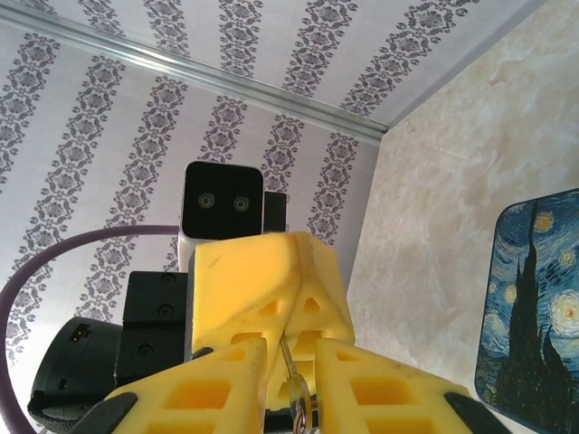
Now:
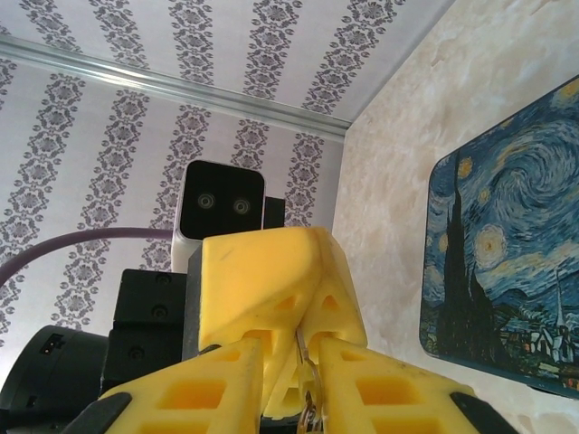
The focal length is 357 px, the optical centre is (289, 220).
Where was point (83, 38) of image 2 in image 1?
[128, 23]
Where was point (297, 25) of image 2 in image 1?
[348, 28]
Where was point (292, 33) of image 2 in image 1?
[342, 34]
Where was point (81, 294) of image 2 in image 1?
[110, 277]
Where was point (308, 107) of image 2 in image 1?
[346, 107]
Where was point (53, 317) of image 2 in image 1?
[82, 298]
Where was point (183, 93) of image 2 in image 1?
[221, 84]
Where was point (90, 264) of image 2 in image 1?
[119, 249]
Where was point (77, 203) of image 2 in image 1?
[111, 188]
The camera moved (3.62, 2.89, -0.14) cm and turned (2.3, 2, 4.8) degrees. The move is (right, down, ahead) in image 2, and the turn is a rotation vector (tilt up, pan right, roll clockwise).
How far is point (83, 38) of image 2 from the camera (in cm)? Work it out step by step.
Same point in image 1: (128, 23)
Lens distortion: small
With the camera's turn undone = (128, 23) rotated by (-2.3, -2, -4.8) degrees = (101, 53)
Parallax in x = 101 − 83 = 18 px
Pixels from centre = 101 − 289 = -188 px
Depth = (focal length × move right − pixels from centre × move ahead) / parallax = (357 × 3.62 − (-188) × (-0.14)) / 18 = (1292.34 − 26.32) / 18 = 1266.02 / 18 = 70.3 cm
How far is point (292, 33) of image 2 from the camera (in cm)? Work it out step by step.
Same point in image 1: (342, 34)
Lens distortion: small
With the camera's turn undone = (342, 34) rotated by (-2.3, -2, -4.8) degrees = (314, 49)
Parallax in x = 314 − 292 = 22 px
Pixels from centre = 314 − 289 = 25 px
Depth = (focal length × move right − pixels from centre × move ahead) / parallax = (357 × 3.62 − 25 × (-0.14)) / 22 = (1292.34 − (-3.5)) / 22 = 1295.84 / 22 = 58.9 cm
